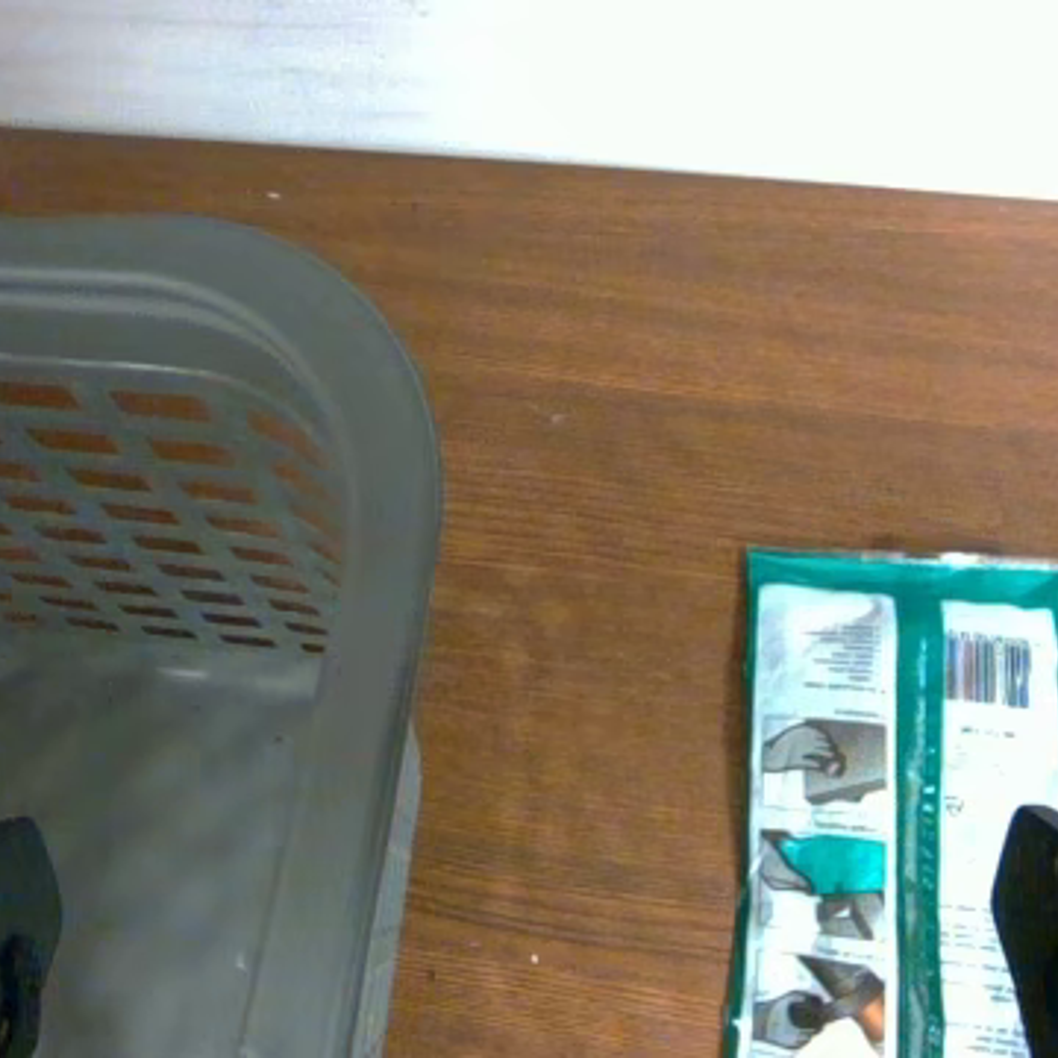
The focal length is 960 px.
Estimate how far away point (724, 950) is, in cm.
40.0
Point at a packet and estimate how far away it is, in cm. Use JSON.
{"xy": [912, 648], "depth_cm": 42.3}
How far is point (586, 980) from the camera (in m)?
0.399
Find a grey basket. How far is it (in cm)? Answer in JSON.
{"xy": [16, 456], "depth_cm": 27.2}
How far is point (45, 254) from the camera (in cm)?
19.9
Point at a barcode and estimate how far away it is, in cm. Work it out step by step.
Pixel: (988, 659)
Edge pixels: (947, 670), (1030, 670)
Apparent size = 1030 - 947 = 83 px
True size ≈ 3.5 cm
Distance = focal length · true size / apparent size = 960 · 3.5 / 83 = 40.5 cm
